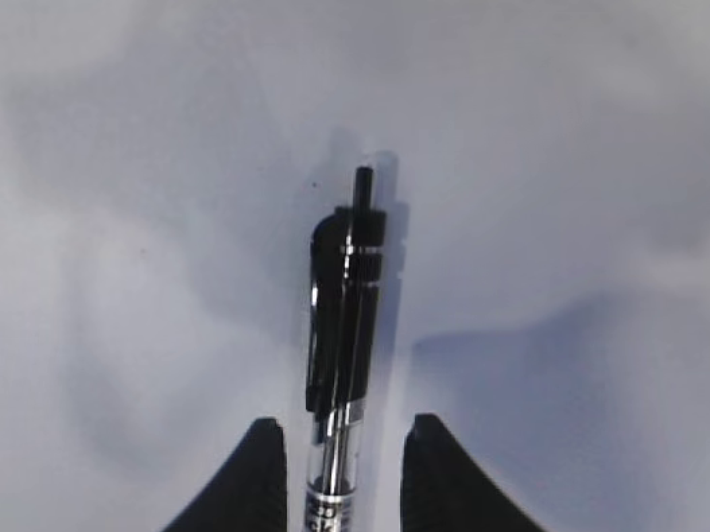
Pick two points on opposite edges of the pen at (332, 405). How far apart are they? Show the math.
Physical span ≈ 1.3 cm
Endpoints: (307, 404), (364, 408)
Apparent span = sqrt((364 - 307)^2 + (408 - 404)^2) = 57 px
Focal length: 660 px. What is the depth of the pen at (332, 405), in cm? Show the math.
Depth = focal length * physical span / apparent span = 660 * 1.3 / 57 = 15.1 cm
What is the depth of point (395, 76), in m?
0.142
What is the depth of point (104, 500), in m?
0.175
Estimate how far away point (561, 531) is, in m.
0.158
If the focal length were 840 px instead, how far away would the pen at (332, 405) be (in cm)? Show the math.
Depth = focal length * physical span / apparent span = 840 * 1.3 / 57 = 19.2 cm
